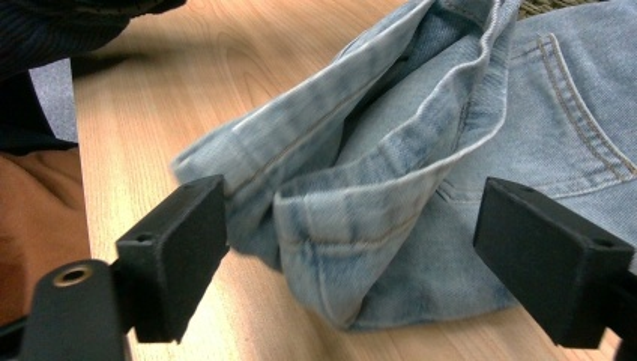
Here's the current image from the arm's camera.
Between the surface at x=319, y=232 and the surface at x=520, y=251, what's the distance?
Around 5.1 centimetres.
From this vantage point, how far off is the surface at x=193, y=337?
Approximately 14.6 centimetres.
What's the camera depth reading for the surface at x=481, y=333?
Depth: 14.4 centimetres.
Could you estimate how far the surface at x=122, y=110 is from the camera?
It's about 23.7 centimetres away.
